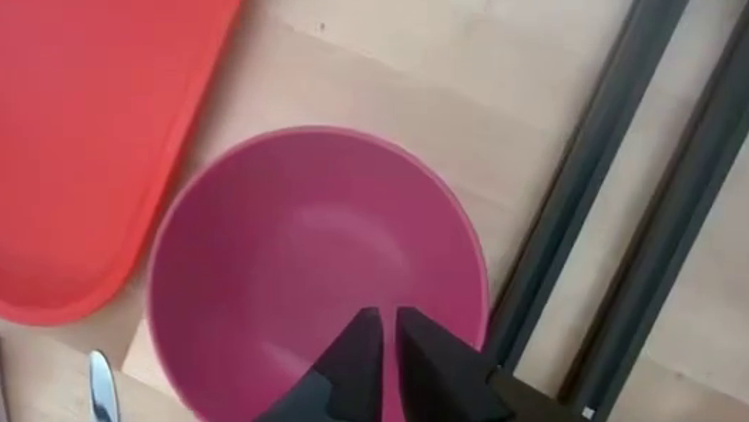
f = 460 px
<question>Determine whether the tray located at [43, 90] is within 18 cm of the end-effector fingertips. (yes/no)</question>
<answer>no</answer>
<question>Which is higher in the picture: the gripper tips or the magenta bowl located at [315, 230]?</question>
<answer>the magenta bowl located at [315, 230]</answer>
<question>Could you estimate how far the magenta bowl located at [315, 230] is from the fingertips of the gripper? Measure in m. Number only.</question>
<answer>0.150</answer>
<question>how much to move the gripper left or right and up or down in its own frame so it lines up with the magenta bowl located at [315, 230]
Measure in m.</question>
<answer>0.022 to the left, then 0.021 down</answer>
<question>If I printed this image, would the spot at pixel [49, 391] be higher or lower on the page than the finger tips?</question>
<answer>lower</answer>
